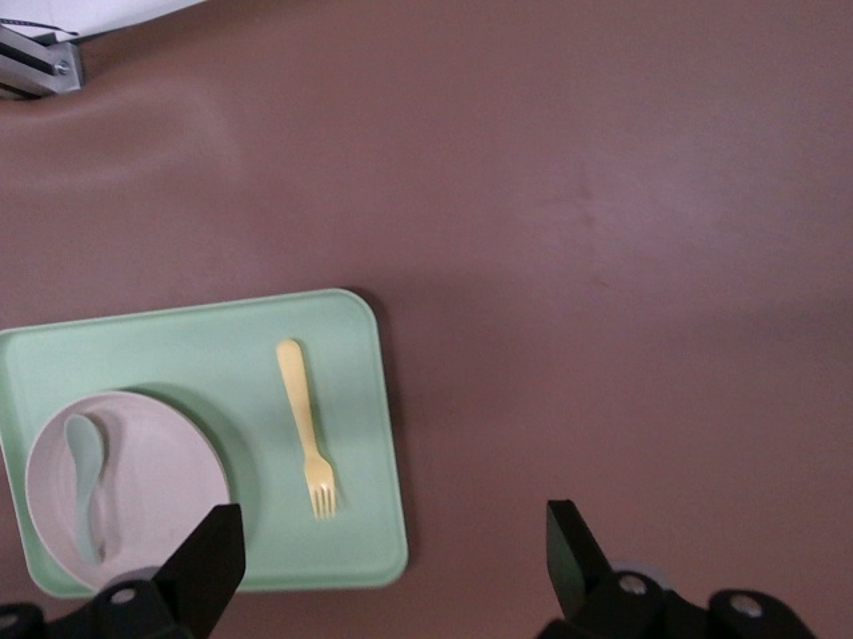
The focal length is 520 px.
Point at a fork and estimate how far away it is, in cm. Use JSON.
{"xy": [305, 426], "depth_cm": 45.3}
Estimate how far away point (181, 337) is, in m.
0.459
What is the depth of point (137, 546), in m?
0.484
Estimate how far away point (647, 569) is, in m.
0.435
